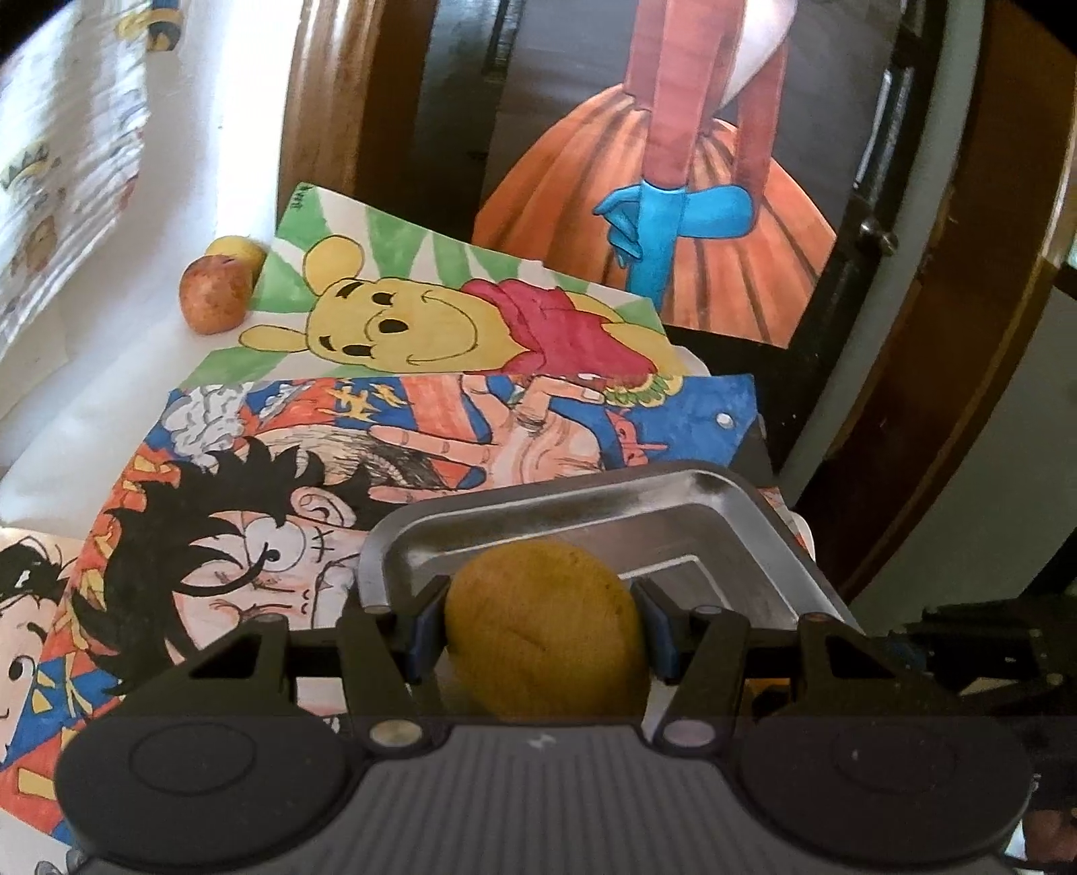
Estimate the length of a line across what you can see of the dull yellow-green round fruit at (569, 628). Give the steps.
Actual size ≈ 5.0 cm
Edge pixels: (446, 633), (641, 626)
Size in pixels = √((641 - 446)² + (633 - 626)²) = 195 px
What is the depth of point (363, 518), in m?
0.223
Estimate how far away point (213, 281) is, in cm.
29.4
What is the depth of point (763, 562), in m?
0.234
